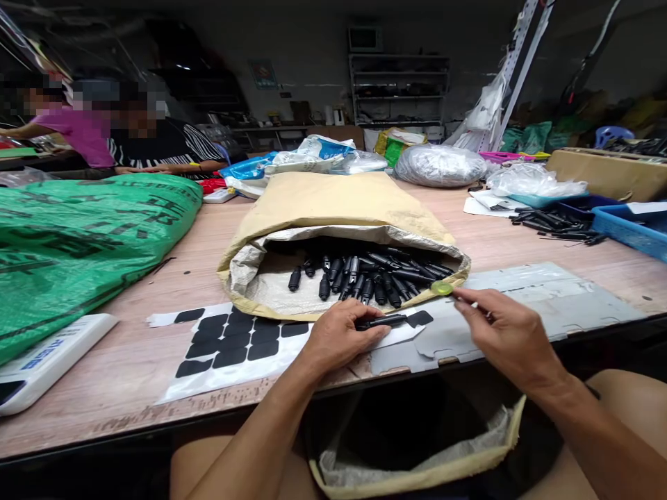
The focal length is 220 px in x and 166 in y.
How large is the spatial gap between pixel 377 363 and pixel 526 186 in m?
0.770

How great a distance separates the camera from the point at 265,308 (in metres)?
0.368

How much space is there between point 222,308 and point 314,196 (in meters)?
0.383

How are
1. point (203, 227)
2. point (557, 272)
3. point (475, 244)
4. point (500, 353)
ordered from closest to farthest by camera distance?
point (500, 353), point (557, 272), point (475, 244), point (203, 227)

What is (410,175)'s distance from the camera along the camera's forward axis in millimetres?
876

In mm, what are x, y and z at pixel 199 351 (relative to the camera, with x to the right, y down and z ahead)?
(-182, 189, 353)

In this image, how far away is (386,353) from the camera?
28.4cm

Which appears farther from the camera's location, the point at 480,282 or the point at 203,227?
the point at 203,227

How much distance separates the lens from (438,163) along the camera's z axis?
785 millimetres

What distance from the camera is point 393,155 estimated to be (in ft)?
3.820

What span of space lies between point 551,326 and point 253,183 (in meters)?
0.967

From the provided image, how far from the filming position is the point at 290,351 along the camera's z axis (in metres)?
0.323

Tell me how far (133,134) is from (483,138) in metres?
1.724

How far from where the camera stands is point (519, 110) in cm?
296.4

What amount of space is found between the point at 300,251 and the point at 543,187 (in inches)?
30.05

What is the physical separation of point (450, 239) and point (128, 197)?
0.822 m

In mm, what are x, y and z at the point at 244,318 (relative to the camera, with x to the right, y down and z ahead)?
(-138, 148, 391)

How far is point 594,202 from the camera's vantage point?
51.9 cm

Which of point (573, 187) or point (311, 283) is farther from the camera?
point (573, 187)

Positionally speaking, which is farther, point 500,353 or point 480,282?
point 480,282

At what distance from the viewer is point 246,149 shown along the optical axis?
356.2 cm

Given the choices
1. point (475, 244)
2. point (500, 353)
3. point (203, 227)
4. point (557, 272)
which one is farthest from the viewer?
point (203, 227)

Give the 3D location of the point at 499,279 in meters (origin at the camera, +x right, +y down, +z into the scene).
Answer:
(0.315, 0.076, 0.358)
